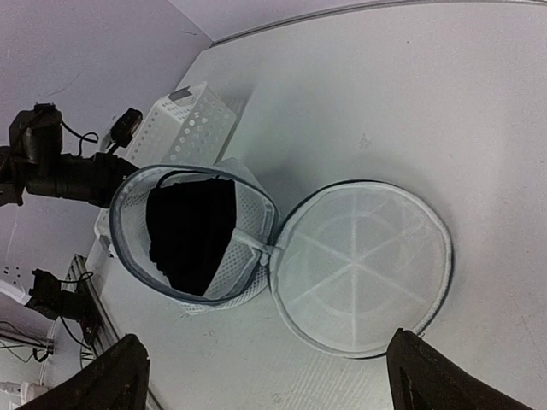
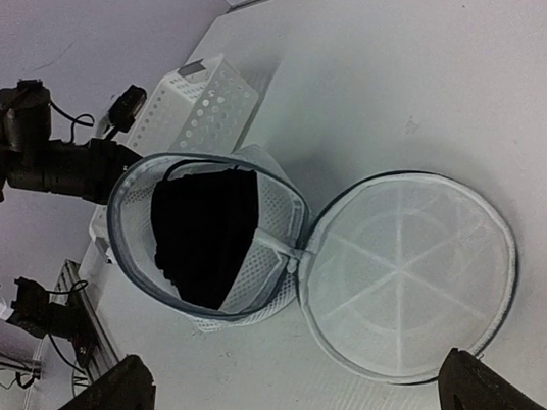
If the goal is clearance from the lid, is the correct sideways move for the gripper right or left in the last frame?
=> Left.
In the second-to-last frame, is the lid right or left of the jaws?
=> Right.
